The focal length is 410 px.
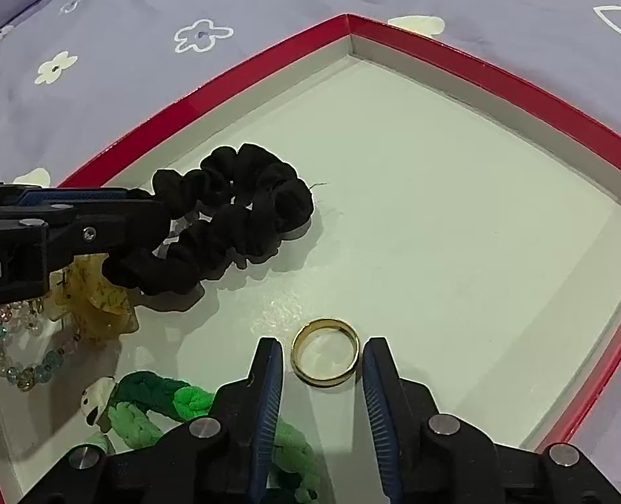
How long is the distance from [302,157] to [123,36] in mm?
209

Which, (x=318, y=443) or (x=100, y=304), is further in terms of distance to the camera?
(x=100, y=304)

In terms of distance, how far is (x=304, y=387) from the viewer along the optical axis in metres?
0.129

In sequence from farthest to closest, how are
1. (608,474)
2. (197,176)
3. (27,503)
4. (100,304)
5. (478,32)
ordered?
(478,32) → (197,176) → (100,304) → (608,474) → (27,503)

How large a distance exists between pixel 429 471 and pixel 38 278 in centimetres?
10.7

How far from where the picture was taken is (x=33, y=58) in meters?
0.288

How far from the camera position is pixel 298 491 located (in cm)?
9.9

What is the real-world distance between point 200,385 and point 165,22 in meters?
0.267

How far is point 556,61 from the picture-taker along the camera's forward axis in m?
0.179

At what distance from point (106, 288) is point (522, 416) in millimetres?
153

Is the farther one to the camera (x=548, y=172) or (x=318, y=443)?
(x=548, y=172)

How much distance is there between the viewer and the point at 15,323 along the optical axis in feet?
0.519

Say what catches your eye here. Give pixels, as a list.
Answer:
- gold ring (325, 351)

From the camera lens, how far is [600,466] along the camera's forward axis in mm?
94

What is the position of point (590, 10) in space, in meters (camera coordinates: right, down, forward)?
(0.181, -0.156, 0.182)

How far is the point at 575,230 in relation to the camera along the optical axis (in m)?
0.139

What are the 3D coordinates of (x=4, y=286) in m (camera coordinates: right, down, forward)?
(-0.080, 0.009, 0.085)

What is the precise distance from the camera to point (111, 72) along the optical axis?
242 mm
